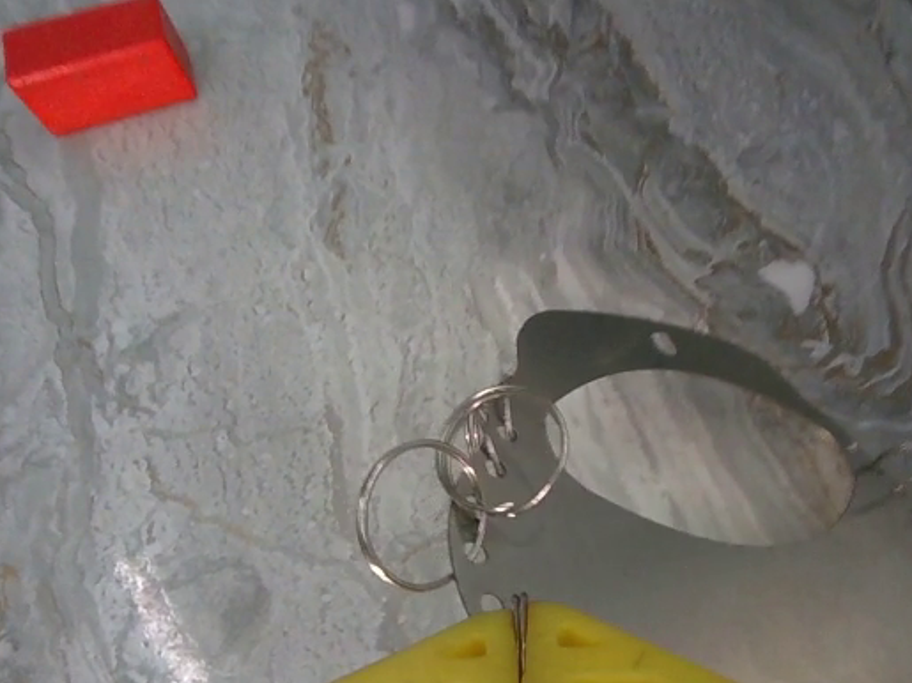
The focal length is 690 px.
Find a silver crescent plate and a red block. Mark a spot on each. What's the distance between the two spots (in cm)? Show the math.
Silver crescent plate: at (842, 621), depth ≈ 20.2 cm
Red block: at (110, 62), depth ≈ 26.0 cm
Offset across the image ≈ 31.4 cm
Depth offset = 26.0 - 20.2 = 5.8 cm
Total distance = √(offset across the image² + depth offset²) = √(31.4² + 5.8²) = 31.9 cm
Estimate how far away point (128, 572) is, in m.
0.212
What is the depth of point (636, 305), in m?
0.244
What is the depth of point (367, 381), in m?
0.235
